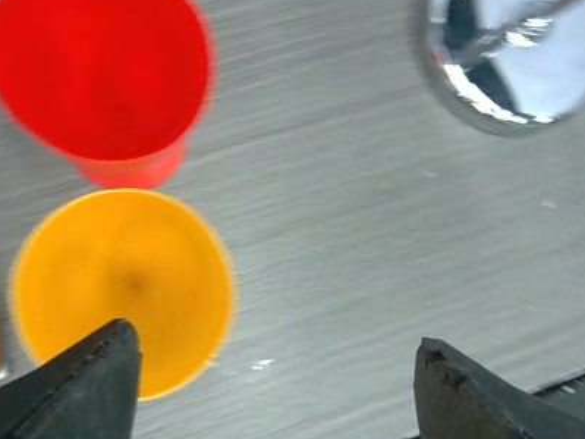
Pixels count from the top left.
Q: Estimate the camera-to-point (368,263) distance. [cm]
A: around 43.8 cm
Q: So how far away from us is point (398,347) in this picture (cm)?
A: around 43.9 cm
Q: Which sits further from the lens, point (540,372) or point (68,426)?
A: point (540,372)
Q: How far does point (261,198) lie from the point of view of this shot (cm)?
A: around 42.5 cm
